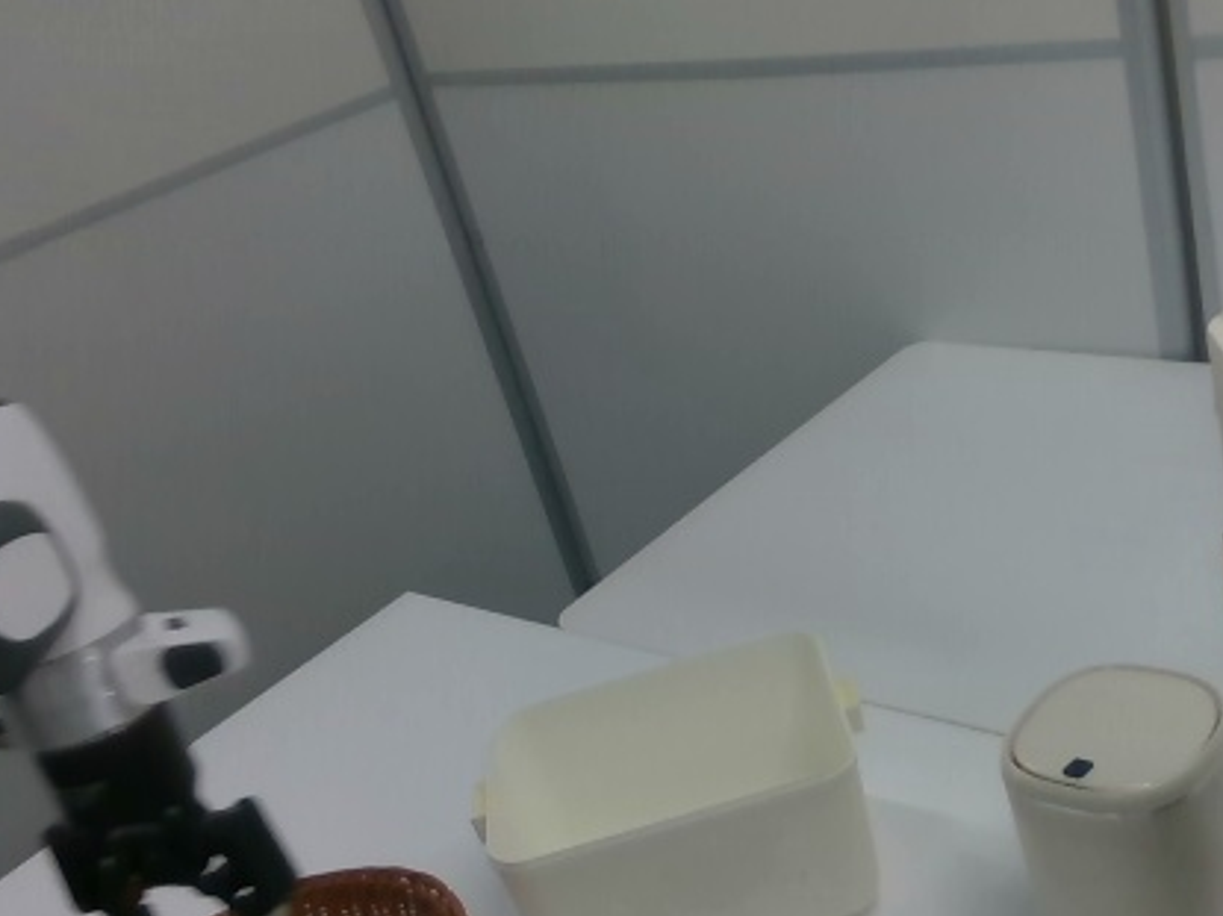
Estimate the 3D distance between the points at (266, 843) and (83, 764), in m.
0.105
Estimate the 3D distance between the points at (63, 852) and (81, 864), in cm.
1.3
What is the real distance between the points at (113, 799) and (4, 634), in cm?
14.8
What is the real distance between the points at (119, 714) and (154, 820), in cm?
7.4
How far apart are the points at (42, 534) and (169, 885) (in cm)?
23.2
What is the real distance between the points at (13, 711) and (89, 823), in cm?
7.5
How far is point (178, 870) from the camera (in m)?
1.004
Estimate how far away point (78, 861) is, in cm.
104.4
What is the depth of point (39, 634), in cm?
87.1
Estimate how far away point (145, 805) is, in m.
0.980
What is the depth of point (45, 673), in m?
0.934
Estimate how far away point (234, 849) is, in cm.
98.7
